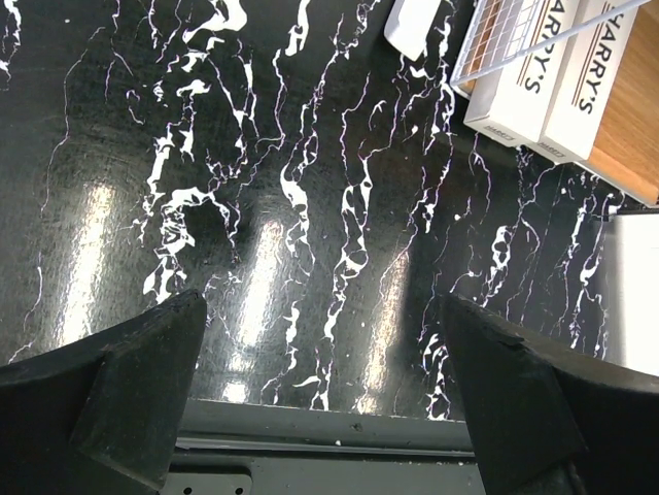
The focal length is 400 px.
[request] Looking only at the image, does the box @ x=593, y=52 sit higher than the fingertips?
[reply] yes
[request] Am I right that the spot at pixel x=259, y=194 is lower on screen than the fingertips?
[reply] no
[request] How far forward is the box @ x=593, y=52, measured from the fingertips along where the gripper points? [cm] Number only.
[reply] 27.6
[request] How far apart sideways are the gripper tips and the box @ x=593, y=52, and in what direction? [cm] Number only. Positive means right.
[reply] +22.9
